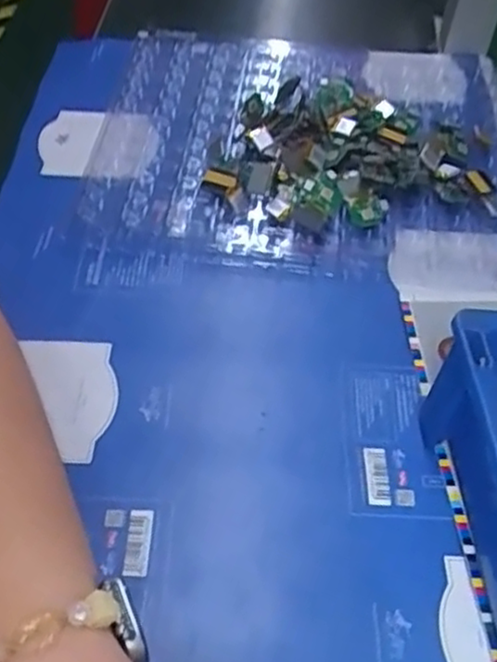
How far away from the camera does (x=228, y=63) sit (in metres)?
0.572

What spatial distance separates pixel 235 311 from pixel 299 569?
16.0 centimetres

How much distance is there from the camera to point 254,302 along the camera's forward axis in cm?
42.3

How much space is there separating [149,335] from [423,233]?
0.192m

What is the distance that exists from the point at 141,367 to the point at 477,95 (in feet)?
1.168

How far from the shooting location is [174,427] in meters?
0.363

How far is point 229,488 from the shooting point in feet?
1.140

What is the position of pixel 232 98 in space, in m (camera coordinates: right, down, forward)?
(-0.012, -0.173, 0.548)

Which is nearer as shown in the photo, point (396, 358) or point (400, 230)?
point (396, 358)

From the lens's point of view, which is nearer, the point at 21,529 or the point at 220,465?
the point at 21,529

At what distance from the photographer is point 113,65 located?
58.8cm

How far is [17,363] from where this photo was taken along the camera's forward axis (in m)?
0.330

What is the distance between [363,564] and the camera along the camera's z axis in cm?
32.0

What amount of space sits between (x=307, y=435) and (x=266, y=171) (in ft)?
0.641

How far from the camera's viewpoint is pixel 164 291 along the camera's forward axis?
1.417 ft

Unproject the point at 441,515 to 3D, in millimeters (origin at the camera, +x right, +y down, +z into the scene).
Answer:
(94, 89, 337)

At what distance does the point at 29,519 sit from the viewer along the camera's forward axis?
0.273 m

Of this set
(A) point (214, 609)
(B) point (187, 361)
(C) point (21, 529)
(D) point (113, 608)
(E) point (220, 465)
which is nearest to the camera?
(D) point (113, 608)

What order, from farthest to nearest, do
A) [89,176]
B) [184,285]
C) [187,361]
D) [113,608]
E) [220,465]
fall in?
[89,176]
[184,285]
[187,361]
[220,465]
[113,608]

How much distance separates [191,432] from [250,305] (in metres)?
0.095

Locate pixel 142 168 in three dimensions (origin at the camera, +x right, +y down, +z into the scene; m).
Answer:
(-0.071, -0.109, 0.487)

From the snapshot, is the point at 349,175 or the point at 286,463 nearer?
the point at 286,463

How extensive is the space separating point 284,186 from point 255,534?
0.769 feet
